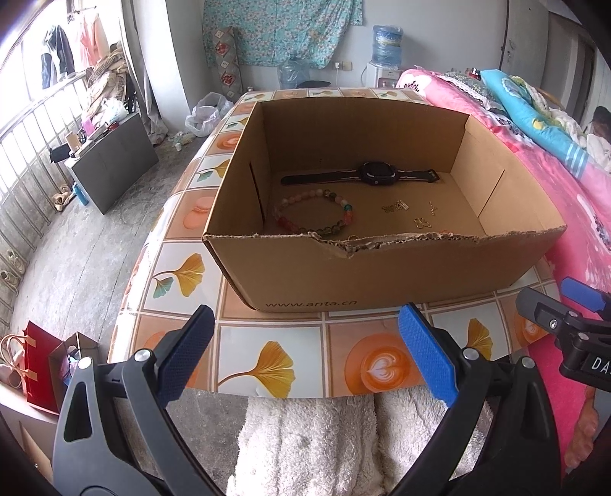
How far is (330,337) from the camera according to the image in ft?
0.635

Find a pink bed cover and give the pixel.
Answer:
(573, 183)

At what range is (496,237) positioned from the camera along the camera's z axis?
0.382 feet

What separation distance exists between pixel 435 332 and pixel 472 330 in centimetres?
16.1

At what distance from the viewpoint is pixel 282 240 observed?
11.9 cm

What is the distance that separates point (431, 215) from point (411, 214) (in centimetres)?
3.0

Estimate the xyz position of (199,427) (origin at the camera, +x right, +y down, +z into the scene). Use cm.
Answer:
(-32.0, 54.8, 48.1)

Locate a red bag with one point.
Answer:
(38, 366)

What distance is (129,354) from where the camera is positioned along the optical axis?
0.572 feet

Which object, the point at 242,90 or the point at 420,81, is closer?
the point at 420,81

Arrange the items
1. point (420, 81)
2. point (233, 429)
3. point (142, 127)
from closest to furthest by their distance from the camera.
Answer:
point (233, 429) < point (420, 81) < point (142, 127)

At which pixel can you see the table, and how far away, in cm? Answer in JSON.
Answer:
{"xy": [267, 362], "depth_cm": 18.1}

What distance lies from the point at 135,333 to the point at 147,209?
110.5 centimetres

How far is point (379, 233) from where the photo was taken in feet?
0.850

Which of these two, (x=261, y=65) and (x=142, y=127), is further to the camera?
(x=261, y=65)

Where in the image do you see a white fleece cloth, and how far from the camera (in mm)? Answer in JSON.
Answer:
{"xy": [305, 438], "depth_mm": 167}

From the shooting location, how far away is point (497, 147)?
0.204 metres

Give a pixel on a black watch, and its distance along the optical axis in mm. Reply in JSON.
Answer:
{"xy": [372, 175], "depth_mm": 302}

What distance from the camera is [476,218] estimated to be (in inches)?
10.58

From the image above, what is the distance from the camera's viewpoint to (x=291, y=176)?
32.4 centimetres

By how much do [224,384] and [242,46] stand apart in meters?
2.261

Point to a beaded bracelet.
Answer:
(311, 215)

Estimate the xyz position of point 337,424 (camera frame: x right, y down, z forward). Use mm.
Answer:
(29, 178, 179)
